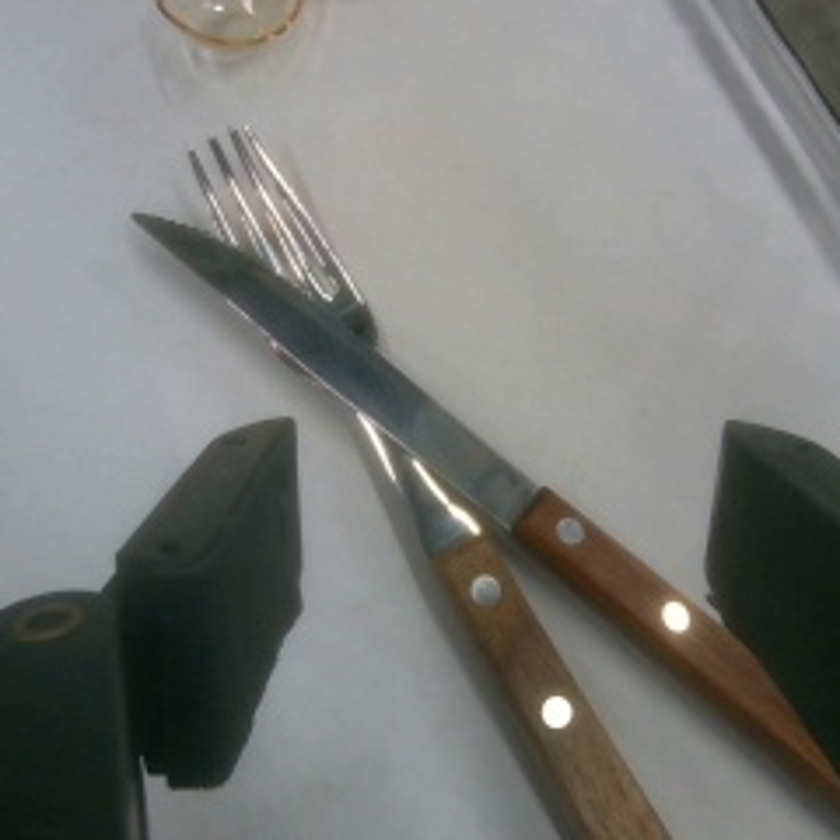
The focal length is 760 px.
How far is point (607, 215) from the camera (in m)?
0.192
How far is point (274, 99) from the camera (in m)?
0.192
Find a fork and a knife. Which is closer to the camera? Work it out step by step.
Fork: pixel (264, 222), depth ≈ 18.2 cm
Knife: pixel (666, 624), depth ≈ 15.2 cm
Depths: 15.2 < 18.2
Closer to the camera: knife
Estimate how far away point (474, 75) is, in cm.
20.0
